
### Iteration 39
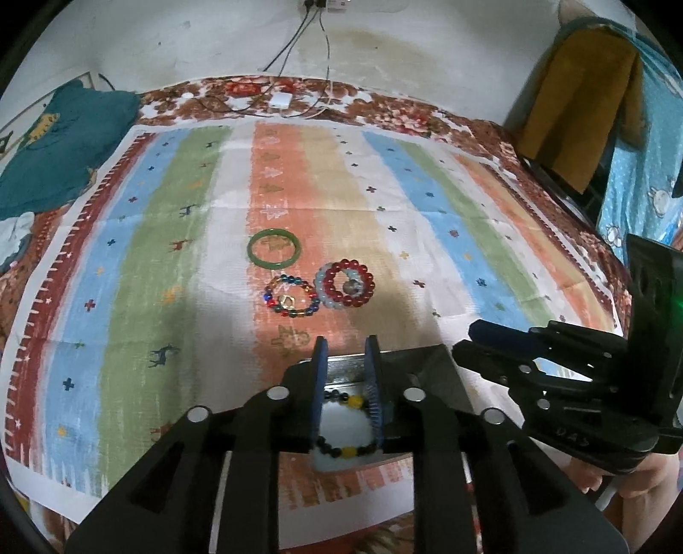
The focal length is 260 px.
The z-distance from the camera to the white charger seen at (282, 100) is 0.728 meters.
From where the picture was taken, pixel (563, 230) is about 0.714 meters away.

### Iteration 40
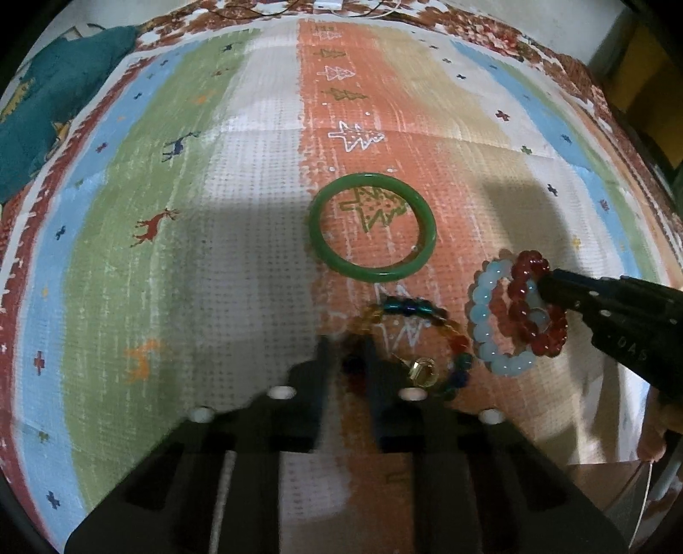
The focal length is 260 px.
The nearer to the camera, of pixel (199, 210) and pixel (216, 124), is pixel (199, 210).

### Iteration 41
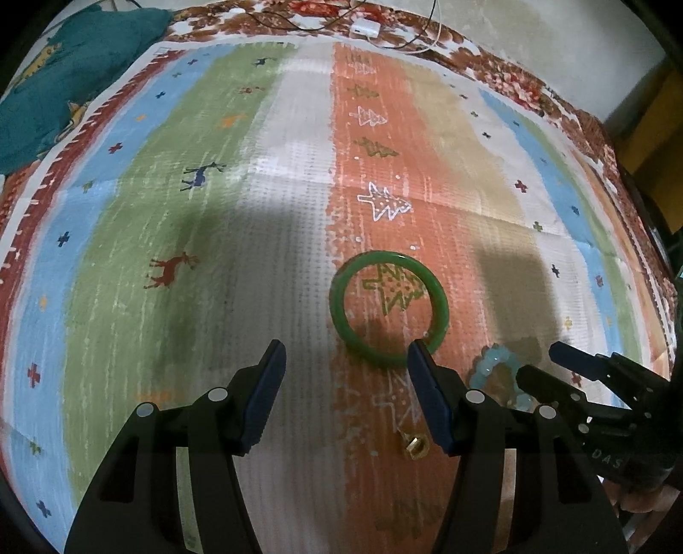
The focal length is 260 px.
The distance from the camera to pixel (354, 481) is 0.109 meters.
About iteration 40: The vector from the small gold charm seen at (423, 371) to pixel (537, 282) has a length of 0.103 meters.
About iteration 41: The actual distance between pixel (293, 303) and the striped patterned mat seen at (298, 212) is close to 0.063 meters.
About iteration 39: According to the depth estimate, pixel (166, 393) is 0.191 meters from the camera.
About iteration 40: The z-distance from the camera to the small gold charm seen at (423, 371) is 0.119 meters.
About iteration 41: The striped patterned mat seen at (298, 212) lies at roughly 0.170 meters from the camera.
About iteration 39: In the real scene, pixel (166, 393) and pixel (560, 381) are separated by 0.303 meters, point to point.
